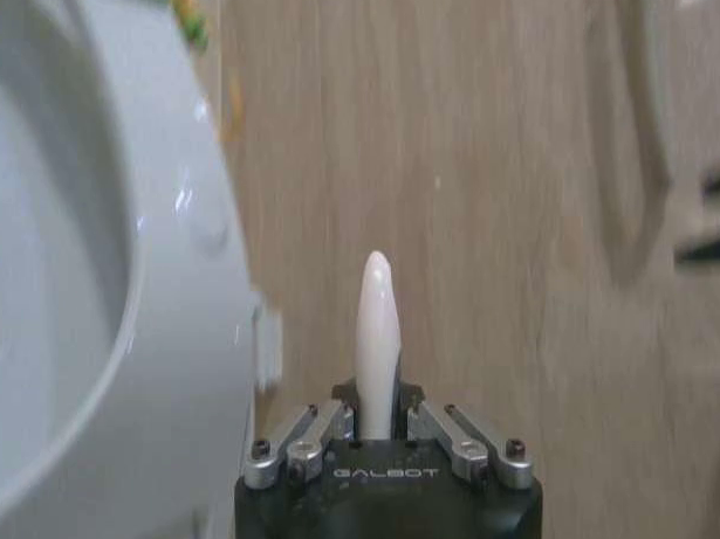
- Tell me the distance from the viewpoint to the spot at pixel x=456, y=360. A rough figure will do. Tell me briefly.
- The depth is 21 inches.
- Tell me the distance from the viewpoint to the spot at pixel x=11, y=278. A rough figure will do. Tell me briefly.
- The depth is 9 inches.
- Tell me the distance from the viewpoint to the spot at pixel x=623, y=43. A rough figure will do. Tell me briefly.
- The depth is 18 inches.
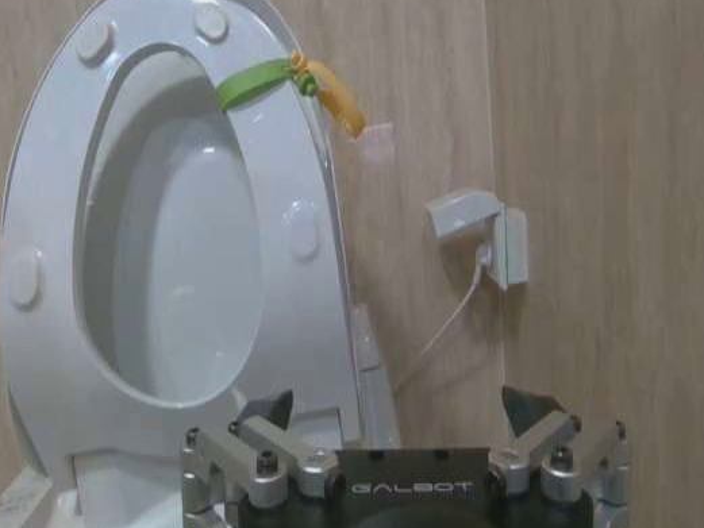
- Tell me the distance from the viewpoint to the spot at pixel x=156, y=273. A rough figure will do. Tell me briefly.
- The depth is 22 inches.
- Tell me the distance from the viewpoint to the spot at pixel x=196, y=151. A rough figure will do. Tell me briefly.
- The depth is 22 inches.
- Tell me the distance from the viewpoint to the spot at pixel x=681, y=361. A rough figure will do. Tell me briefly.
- The depth is 17 inches.
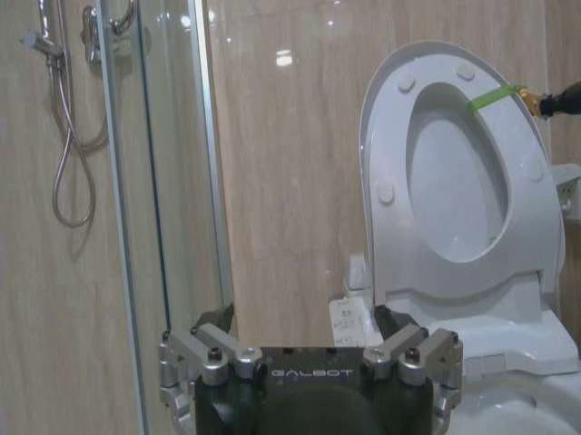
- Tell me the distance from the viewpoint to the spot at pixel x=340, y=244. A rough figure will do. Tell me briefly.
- The depth is 38 inches.
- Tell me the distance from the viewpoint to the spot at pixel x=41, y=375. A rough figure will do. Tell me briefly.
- The depth is 39 inches.
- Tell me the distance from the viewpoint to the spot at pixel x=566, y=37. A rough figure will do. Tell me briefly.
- The depth is 36 inches.
